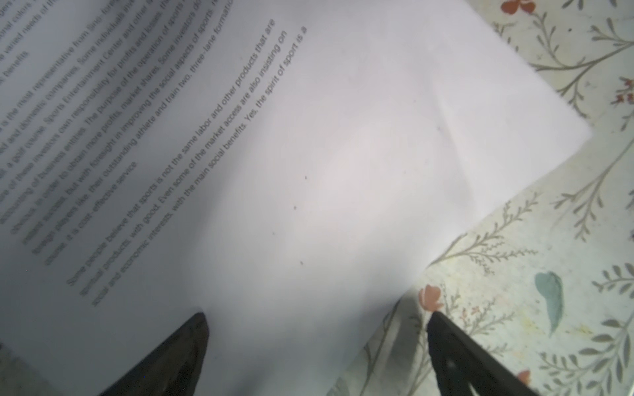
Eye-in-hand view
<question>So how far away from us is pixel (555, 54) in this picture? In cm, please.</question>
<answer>10.9</answer>
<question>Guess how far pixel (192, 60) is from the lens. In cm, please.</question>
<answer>10.0</answer>
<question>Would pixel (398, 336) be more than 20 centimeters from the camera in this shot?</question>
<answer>no</answer>
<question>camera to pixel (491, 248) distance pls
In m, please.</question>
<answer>0.105</answer>
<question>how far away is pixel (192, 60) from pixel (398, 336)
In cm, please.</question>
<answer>15.0</answer>
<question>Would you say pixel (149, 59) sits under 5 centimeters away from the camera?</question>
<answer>no</answer>
